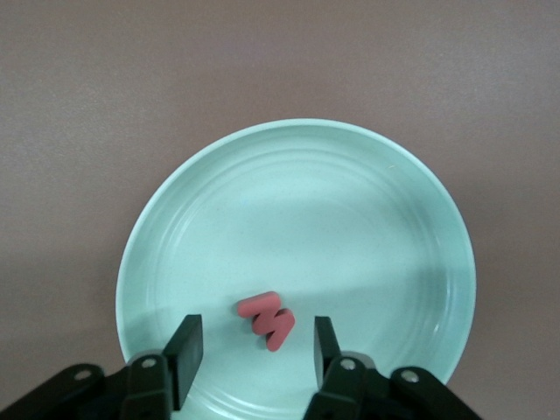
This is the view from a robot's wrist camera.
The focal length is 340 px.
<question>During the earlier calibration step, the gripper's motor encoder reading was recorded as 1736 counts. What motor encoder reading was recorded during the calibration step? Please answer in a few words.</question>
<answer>1736 counts</answer>
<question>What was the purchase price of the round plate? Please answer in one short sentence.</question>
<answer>The price cannot be determined from the photograph.</answer>
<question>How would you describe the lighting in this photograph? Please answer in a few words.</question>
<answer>Rather dim and soft</answer>
<question>Work out how the tool tip must move in its own frame to touch the green plate near column 306, row 201. Answer in m. Reply in plain English.</question>
<answer>Using the gripper's own axes, the move from the fingertips to the green plate near column 306, row 201 is 0.025 metres to the right, 0.061 metres up and 0.042 metres forward.</answer>
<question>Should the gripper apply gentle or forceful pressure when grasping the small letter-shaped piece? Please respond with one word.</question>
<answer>Gentle</answer>
